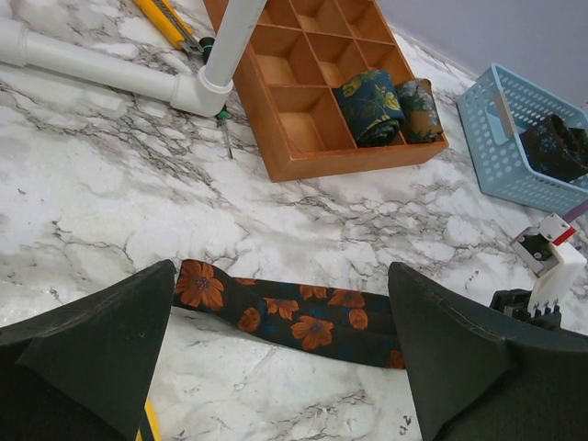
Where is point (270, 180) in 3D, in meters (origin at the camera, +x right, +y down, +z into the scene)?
(-0.028, -0.047, 0.384)

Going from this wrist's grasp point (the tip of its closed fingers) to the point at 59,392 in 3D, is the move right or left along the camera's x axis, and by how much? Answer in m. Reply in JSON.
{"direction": "left", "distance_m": 0.045}

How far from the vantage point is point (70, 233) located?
27.5 cm

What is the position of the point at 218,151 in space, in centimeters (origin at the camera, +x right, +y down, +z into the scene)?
(-8.0, -7.5, 36.7)

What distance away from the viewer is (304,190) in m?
0.400

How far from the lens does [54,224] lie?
0.893ft

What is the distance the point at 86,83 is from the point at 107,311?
312mm

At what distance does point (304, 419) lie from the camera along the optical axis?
1.003 feet

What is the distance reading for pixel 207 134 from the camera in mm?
369

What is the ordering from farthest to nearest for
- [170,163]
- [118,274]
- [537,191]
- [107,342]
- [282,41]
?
[537,191] > [282,41] > [170,163] > [118,274] > [107,342]

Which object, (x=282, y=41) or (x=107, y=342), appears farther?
(x=282, y=41)

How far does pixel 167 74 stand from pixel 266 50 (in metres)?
0.152

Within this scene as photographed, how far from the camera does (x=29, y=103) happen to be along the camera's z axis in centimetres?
29.7

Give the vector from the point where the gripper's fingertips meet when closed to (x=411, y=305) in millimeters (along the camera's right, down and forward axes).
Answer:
(45, 8, -28)

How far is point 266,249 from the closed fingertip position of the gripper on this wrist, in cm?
20.3

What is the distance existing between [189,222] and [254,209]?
67 mm

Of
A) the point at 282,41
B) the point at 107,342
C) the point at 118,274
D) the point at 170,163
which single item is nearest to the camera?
the point at 107,342

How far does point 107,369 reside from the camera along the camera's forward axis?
96 mm

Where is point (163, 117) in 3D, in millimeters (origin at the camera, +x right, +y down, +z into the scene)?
(-131, -106, 353)

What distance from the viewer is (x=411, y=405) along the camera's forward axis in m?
0.361

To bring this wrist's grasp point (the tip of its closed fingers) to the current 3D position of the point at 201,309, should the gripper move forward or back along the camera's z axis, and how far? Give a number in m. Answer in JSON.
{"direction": "forward", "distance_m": 0.131}

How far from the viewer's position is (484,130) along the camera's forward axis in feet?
1.885

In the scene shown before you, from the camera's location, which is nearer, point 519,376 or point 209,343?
point 519,376

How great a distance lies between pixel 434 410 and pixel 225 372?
0.222 metres

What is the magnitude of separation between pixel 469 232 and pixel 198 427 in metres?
0.429

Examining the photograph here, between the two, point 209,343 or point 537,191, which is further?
point 537,191

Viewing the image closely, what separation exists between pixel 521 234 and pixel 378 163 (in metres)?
0.190
